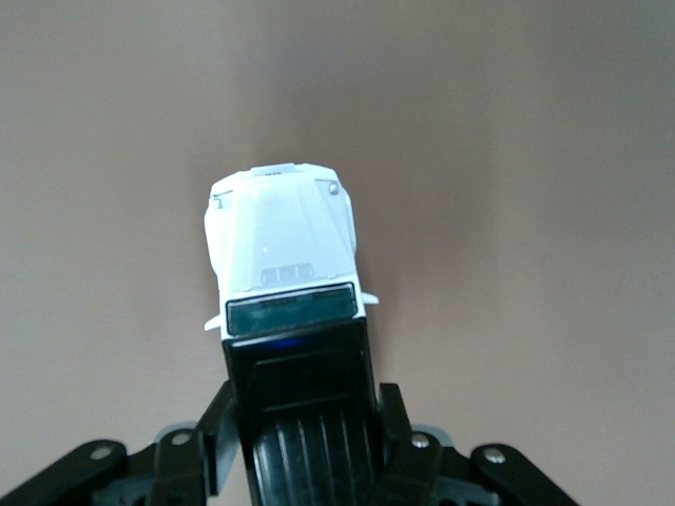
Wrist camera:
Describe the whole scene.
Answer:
A toy car with a white front, a dark windshield and a black ridged roof is seen from above. Black gripper fingers with metal screws reach in from the bottom on both sides of it. The background is a plain, blurry greyish-beige surface with soft shadows.
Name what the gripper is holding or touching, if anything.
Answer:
A white and black toy car
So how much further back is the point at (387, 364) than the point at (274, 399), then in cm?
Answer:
9.4
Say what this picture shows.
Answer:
A toy vehicle with a white hood and a black top sits between the black jaws of a gripper, above a plain surface.
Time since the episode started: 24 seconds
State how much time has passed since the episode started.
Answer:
24 seconds
